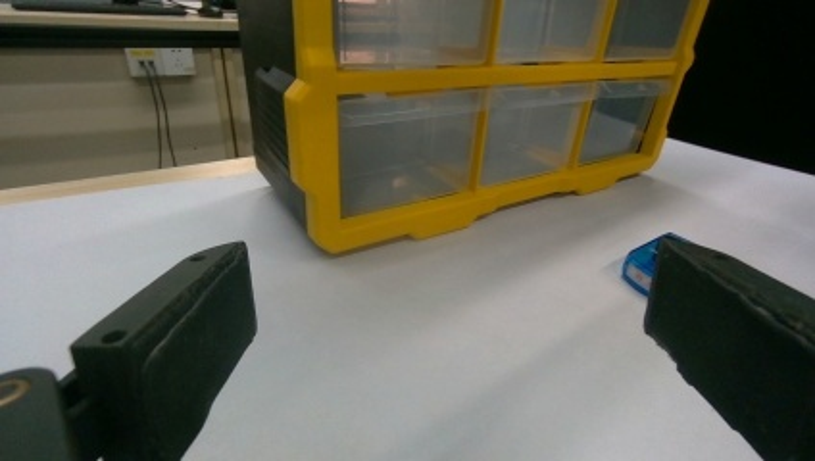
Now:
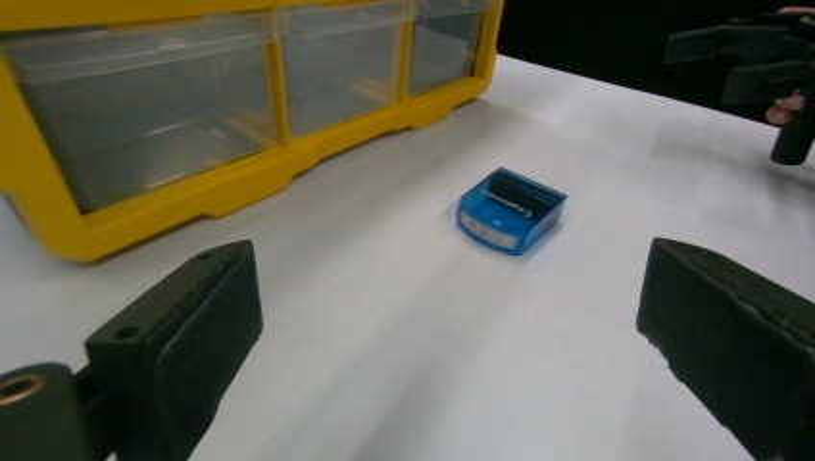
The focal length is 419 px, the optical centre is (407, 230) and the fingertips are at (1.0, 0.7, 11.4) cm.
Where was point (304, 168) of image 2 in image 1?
[485, 212]
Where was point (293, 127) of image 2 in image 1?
[481, 178]
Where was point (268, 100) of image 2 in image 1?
[469, 155]
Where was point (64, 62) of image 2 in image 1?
[364, 114]
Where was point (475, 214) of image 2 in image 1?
[644, 268]
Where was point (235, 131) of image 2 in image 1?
[434, 177]
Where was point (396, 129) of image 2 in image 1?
[563, 192]
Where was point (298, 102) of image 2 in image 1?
[489, 159]
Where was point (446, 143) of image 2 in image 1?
[611, 208]
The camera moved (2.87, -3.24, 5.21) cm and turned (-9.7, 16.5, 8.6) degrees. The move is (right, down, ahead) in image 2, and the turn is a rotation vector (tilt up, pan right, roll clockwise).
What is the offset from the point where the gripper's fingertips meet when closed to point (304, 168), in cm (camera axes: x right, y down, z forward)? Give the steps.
In image 1: (485, 212)
Lens distortion: small
Without the rotation = (485, 212) rotated by (9.7, -16.5, -8.6) degrees = (355, 138)
Shift in x = 355 − 304 = 51 px
Pixels from centre = 355 − 407 = -52 px
Depth = (focal length × move right − pixels from centre × move ahead) ÷ shift = (419 × 2.87 − (-52) × 5.21) ÷ 51 = (1202.53 − (-270.92)) ÷ 51 = 1473.45 ÷ 51 = 28.9 cm
Right of the camera = (x − centre x) × depth ÷ focal length = (304 − 407) × 28.9 ÷ 419 = -7.1 cm
Down from the camera = (y − centre y) × depth ÷ focal length = (168 − 230) × 28.9 ÷ 419 = -4.3 cm
Offset = (right, down, depth) − fingertips = (-7.1, -4.3, 28.9) − (1.0, 0.7, 11.4) = (-8.1, -5.0, 17.5) cm
Would closing now pinch that exact spot? no
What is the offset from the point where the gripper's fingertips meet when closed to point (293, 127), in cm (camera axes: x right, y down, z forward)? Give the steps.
In image 1: (481, 178)
Lens distortion: small
Without the rotation = (481, 178) rotated by (9.7, -16.5, -8.6) degrees = (346, 102)
Shift in x = 346 − 293 = 53 px
Pixels from centre = 346 − 407 = -61 px
Depth = (focal length × move right − pixels from centre × move ahead) ÷ shift = (419 × 2.87 − (-61) × 5.21) ÷ 53 = (1202.53 − (-317.81)) ÷ 53 = 1520.34 ÷ 53 = 28.7 cm
Right of the camera = (x − centre x) × depth ÷ focal length = (293 − 407) × 28.7 ÷ 419 = -7.8 cm
Down from the camera = (y − centre y) × depth ÷ focal length = (127 − 230) × 28.7 ÷ 419 = -7.1 cm
Offset = (right, down, depth) − fingertips = (-7.8, -7.1, 28.7) − (1.0, 0.7, 11.4) = (-8.8, -7.8, 17.3) cm
Would closing now pinch that exact spot? no
